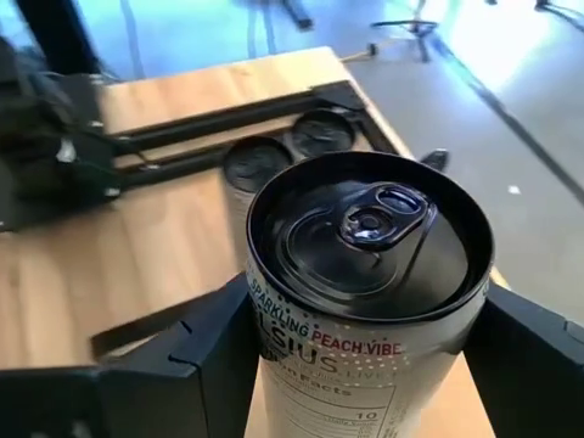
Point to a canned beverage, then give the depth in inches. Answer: 360,292, 3 inches
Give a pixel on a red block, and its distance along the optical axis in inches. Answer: I'd need a view that shows the red block, and this one doesn't.
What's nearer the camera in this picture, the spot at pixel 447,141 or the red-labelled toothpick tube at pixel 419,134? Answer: No red-labelled toothpick tube in view, so I can't say.
